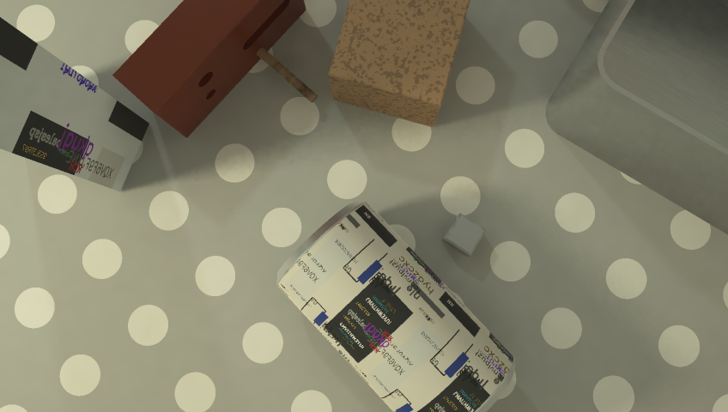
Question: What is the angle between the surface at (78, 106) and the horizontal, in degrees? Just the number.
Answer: 90

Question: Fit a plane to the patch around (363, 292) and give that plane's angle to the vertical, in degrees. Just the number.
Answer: 89

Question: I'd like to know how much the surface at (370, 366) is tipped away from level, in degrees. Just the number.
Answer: 47

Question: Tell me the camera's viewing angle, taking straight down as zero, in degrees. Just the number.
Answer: 6

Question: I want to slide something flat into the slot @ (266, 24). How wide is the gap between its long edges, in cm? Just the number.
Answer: 1.0

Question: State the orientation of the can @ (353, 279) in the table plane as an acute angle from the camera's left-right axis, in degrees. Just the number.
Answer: 47

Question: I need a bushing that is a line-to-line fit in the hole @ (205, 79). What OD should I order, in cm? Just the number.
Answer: 1.1

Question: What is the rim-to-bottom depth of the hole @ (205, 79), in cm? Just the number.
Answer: 0.4

